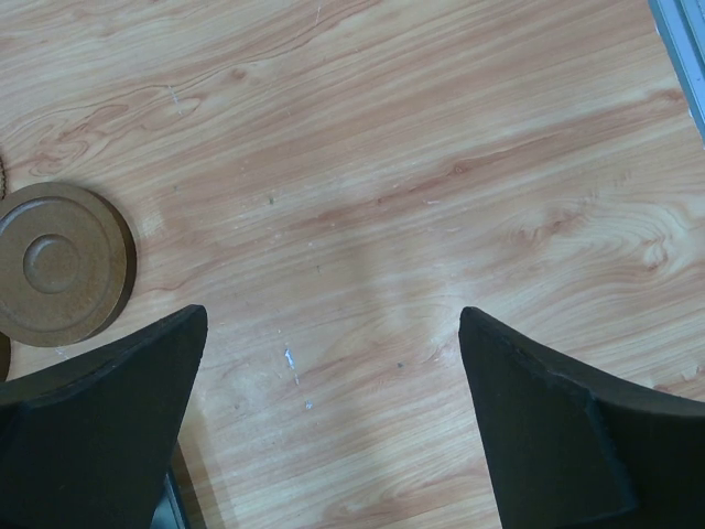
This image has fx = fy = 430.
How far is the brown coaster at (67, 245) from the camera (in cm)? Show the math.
Actual size ≈ 10.8 cm
Edges: (68, 185), (68, 344)
Size in pixels = 344 - 185 = 159 px
Distance = focal length * actual size / size in pixels = 430 * 10.8 / 159 = 29.2 cm
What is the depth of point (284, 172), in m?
0.282
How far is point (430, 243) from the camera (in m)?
0.275
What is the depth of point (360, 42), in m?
0.281
